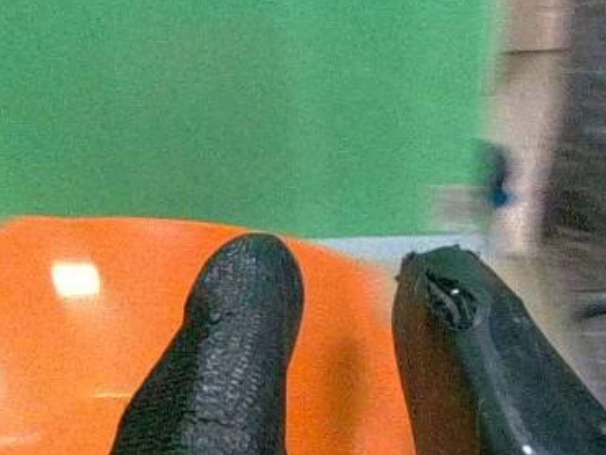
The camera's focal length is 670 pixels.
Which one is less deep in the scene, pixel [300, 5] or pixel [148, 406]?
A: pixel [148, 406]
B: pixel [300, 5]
A
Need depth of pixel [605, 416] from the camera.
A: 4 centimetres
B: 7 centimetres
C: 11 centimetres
B
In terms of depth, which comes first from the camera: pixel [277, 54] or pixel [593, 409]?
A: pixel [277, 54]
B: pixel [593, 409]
B
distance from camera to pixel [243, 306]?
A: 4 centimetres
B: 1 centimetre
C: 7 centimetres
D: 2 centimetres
C
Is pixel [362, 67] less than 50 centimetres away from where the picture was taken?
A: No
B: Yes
B
